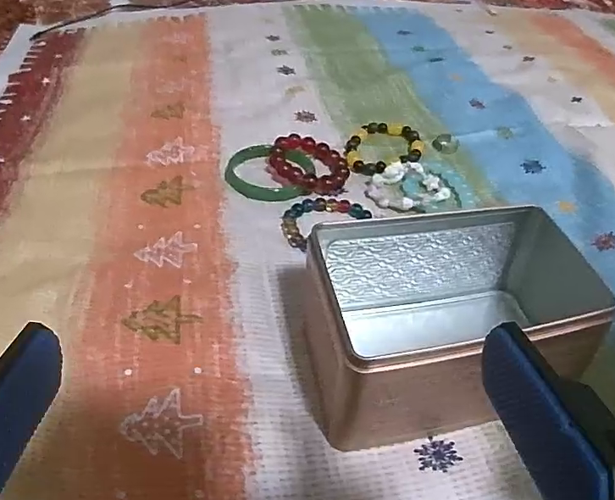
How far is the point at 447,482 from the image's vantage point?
0.756 feet

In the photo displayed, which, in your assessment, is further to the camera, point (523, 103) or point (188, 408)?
point (523, 103)

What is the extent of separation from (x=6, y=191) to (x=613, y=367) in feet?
1.568

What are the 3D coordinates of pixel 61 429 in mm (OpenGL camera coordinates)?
(-122, -95, -234)

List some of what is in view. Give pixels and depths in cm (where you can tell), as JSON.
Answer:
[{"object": "multicoloured bead bracelet", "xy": [330, 213]}, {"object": "green bangle", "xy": [254, 173]}, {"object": "striped cloth", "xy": [93, 304], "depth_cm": 30.1}, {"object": "red bead bracelet", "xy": [309, 164]}, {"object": "small ring", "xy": [446, 141]}, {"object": "open empty metal tin", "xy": [457, 313], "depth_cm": 31.6}]

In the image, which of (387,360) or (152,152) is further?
(152,152)

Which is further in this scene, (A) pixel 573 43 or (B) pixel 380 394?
(A) pixel 573 43

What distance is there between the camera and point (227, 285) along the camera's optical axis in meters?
0.324

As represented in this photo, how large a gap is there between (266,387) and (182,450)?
56 mm

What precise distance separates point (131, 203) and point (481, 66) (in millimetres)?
468

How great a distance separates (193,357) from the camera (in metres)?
0.276

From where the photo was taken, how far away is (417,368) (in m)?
0.206

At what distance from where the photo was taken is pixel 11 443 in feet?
0.271

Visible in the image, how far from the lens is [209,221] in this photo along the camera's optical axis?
0.373 m

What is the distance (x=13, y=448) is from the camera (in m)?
0.083

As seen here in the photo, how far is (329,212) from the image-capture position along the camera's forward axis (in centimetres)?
39.2

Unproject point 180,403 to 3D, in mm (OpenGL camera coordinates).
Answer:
(-63, -79, -252)

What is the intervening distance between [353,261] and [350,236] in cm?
1.8
